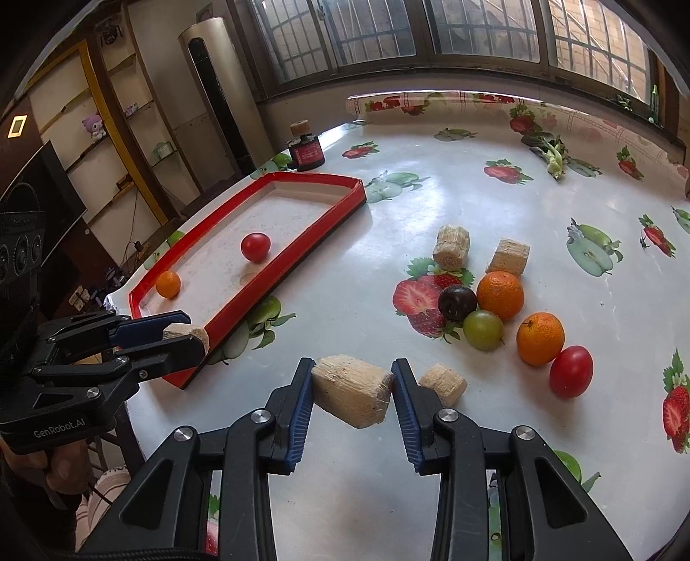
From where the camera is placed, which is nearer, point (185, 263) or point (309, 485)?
point (309, 485)

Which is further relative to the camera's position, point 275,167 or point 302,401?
point 275,167

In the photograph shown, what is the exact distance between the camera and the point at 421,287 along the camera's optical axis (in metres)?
0.213

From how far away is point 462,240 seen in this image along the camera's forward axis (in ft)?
0.673

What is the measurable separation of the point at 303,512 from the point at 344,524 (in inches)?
1.05

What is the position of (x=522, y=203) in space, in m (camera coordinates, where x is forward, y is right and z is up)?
(0.255, 0.204, 0.112)

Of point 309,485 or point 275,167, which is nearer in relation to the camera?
point 309,485

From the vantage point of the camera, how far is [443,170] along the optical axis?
1.105 ft

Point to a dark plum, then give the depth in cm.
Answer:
(456, 303), 17.3 cm

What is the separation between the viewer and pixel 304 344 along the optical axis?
0.669ft

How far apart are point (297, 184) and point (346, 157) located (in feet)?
0.436

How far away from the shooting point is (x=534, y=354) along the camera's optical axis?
136mm

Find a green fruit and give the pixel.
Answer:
(482, 329)

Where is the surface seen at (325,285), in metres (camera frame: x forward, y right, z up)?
(0.239, -0.024, 0.010)

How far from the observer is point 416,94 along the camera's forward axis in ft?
1.434

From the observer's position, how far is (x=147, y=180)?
55.45 inches

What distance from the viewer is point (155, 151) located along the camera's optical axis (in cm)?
138.0

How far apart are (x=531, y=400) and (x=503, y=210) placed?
8.30 inches

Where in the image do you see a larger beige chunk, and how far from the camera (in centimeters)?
(352, 390), 10.2 centimeters

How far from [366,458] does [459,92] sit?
61.5 cm
